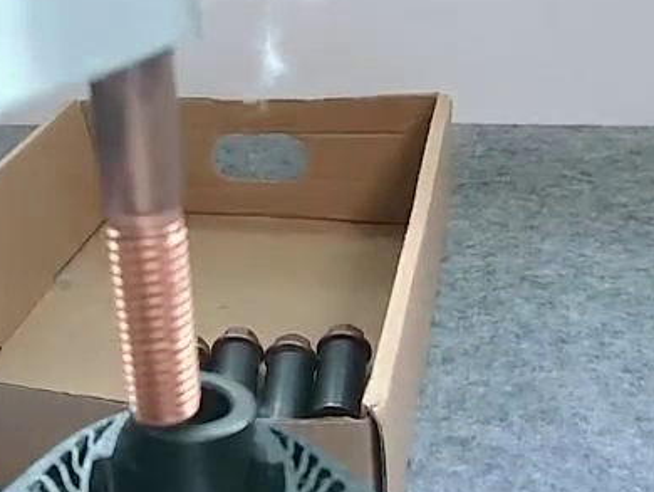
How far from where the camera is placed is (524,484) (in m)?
0.257

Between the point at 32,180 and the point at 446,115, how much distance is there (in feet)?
0.601

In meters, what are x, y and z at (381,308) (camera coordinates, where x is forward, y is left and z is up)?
(0.336, -0.024, -0.028)

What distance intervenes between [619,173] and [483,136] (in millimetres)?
82

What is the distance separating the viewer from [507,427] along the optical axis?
10.96 inches

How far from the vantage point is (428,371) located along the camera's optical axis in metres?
0.306

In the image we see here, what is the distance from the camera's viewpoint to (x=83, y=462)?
0.108m

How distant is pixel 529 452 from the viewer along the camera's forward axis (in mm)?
268

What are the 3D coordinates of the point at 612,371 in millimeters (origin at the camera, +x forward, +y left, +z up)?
(297, -110, -49)

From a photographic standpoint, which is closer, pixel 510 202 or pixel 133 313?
pixel 133 313

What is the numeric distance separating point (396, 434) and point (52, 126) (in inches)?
8.95

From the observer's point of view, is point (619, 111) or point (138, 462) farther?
point (619, 111)

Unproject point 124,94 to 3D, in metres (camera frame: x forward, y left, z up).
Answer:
(0.085, 0.023, 0.017)

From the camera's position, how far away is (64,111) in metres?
0.364

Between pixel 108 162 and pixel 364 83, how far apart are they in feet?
1.245

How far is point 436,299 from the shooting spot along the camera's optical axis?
342 mm

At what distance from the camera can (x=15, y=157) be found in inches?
12.94

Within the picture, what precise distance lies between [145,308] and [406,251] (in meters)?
0.159

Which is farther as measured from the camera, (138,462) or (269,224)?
(269,224)

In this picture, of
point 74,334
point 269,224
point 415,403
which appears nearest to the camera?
point 415,403

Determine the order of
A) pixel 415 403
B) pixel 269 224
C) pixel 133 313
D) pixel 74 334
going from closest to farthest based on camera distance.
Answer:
pixel 133 313, pixel 415 403, pixel 74 334, pixel 269 224

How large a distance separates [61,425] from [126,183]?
15.4cm

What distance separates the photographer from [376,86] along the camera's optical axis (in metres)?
0.455
